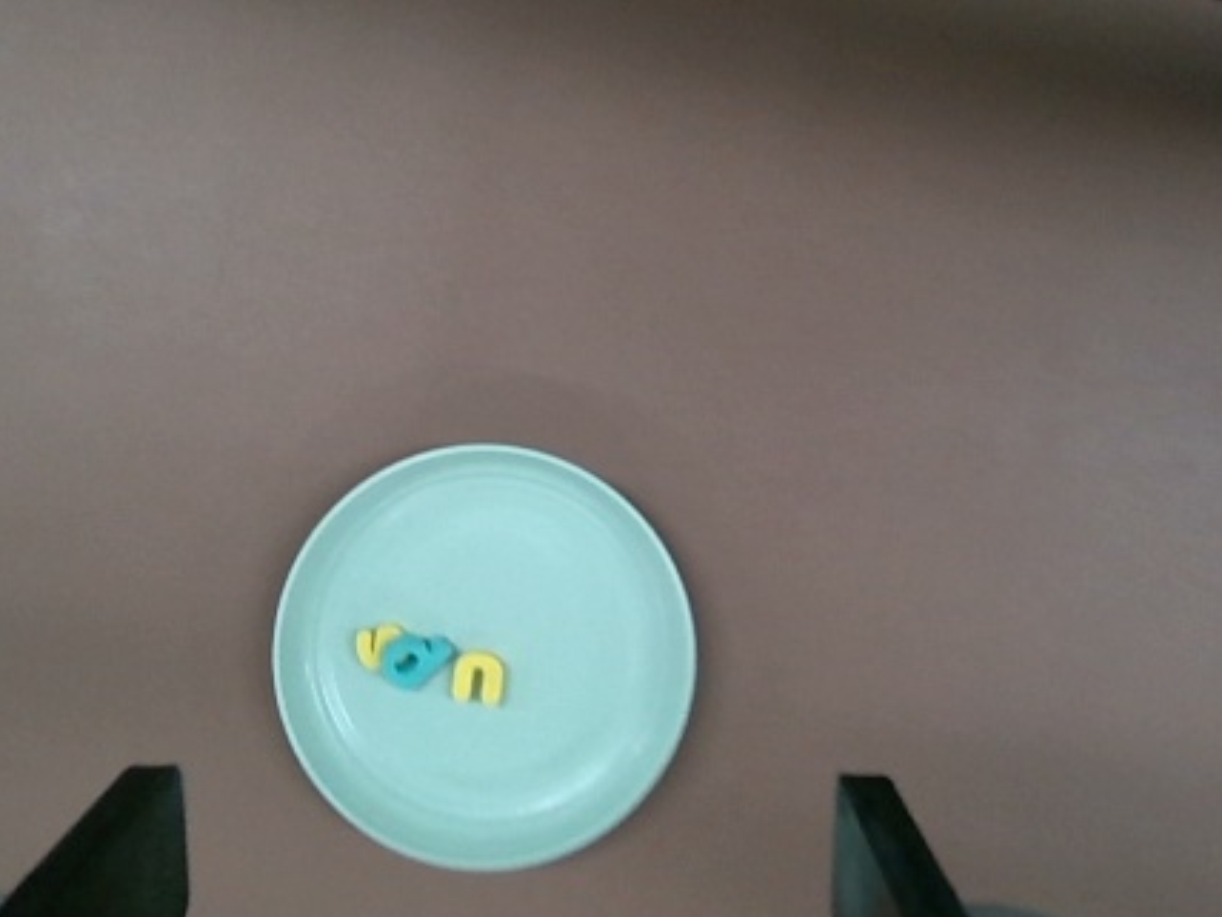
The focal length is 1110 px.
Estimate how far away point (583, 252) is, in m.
0.551
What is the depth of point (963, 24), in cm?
55.2
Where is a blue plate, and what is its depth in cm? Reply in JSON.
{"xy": [486, 547], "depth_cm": 54.1}
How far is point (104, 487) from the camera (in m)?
0.550
